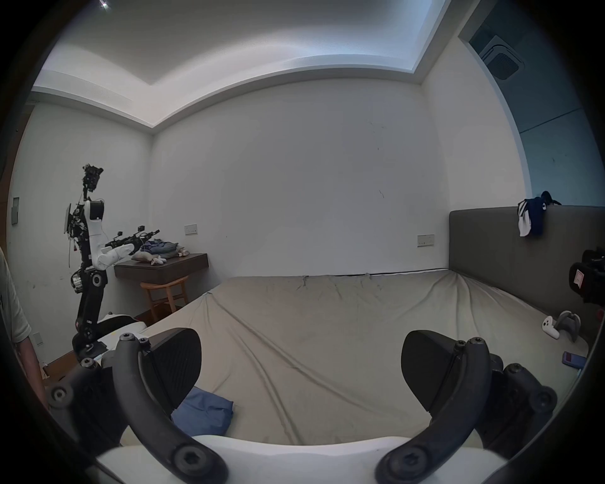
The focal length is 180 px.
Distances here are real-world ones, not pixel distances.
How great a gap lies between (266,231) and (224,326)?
2.955ft

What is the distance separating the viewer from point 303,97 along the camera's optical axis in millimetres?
1297

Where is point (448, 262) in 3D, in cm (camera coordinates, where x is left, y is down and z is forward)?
(-133.2, 17.8, 128.1)

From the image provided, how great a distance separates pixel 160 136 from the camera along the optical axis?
1542 millimetres

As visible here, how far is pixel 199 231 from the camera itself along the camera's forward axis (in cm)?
158.3

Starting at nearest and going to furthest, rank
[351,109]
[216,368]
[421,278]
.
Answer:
[216,368] < [421,278] < [351,109]

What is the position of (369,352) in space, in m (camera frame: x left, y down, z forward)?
(-0.229, 0.377, 0.516)

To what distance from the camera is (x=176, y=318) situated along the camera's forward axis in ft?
2.482

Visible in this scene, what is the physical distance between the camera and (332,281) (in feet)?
4.237

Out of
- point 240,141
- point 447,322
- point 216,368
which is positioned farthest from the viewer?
point 240,141

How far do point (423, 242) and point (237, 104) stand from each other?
86.16 inches

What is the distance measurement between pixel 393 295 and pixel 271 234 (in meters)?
1.032

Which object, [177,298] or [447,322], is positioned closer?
[447,322]

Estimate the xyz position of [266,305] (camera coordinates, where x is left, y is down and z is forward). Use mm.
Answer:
(208, 356, 967)

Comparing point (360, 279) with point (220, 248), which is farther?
point (220, 248)

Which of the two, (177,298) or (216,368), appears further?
(177,298)

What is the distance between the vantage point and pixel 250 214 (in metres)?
1.492

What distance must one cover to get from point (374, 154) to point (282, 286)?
4.201 ft

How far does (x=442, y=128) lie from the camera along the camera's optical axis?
1.063 metres

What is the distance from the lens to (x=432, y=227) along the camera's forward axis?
128.7cm

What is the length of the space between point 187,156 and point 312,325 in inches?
77.31

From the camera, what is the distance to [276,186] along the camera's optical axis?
1434 mm

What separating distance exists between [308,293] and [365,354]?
626 mm
